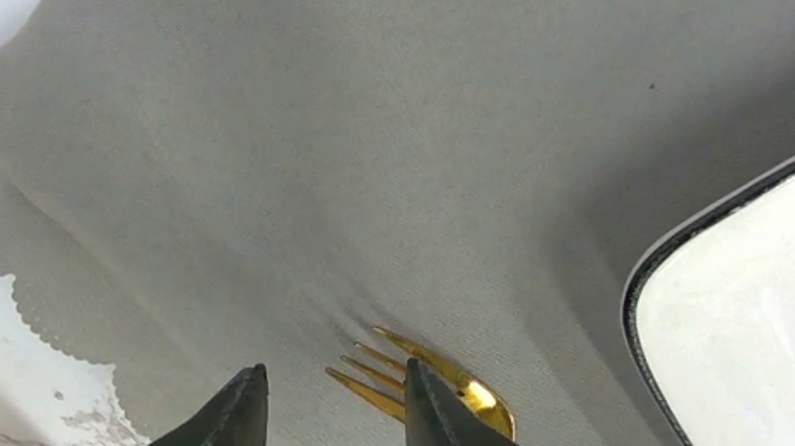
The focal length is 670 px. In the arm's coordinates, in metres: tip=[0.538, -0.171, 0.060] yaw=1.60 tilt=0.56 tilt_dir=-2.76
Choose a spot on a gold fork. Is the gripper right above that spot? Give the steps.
Gold fork: at (387, 402)
Spot straight below the gripper: (360, 323)
Offset right in the picture ≈ 0.007 m
Offset up in the picture ≈ -0.023 m
Picture right, in the arm's axes = (cos(yaw), sin(yaw)) = (cos(1.60), sin(1.60)) = (-0.029, 1.000)
Picture up, in the arm's axes = (-sin(yaw), cos(yaw)) = (-1.000, -0.029)
Move = offset right × picture right + offset up × picture up = 0.007 × (-0.029, 1.000) + (-0.023) × (-1.000, -0.029) = (0.023, 0.008) m
New position = tip + move = (0.538, -0.171) + (0.023, 0.008) = (0.561, -0.163) m
Length of the move = √(0.023² + 0.008²) = 0.024 m
Lined up (within 0.02 m)? 0.024 ≥ 0.02, so no
